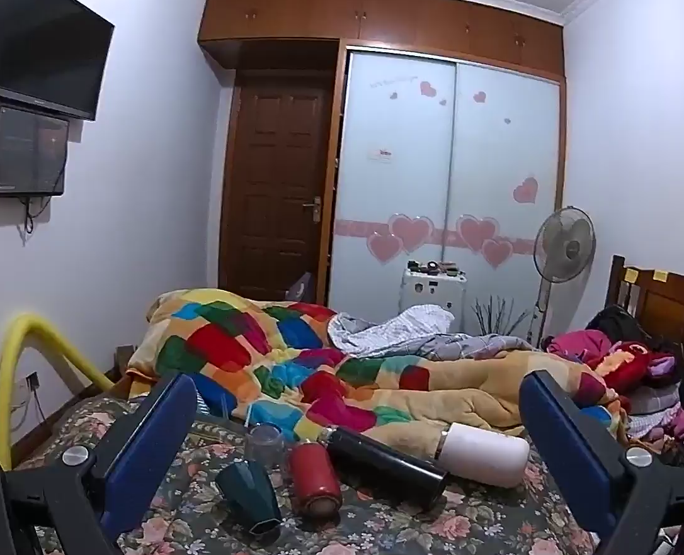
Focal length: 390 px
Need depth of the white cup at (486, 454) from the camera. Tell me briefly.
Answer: Looks like 0.49 m.
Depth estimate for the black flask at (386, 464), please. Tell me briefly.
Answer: Roughly 0.50 m.
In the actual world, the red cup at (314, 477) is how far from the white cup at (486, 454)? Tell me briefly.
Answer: 0.25 m or so.
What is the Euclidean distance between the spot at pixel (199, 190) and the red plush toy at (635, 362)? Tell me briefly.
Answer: Straight line: 2.83 m.
